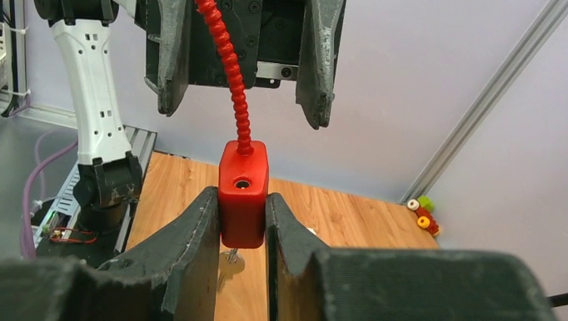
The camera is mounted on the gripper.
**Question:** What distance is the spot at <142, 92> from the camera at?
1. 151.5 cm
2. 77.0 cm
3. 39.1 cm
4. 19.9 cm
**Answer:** 2

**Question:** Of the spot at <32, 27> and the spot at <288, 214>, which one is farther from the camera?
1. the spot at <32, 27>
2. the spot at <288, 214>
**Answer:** 1

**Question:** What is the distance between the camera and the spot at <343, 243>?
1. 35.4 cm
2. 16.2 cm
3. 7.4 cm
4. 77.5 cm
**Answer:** 4

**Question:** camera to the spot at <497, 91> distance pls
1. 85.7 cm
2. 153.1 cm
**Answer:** 1

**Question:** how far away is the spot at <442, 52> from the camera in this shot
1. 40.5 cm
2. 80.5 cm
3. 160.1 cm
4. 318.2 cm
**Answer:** 2

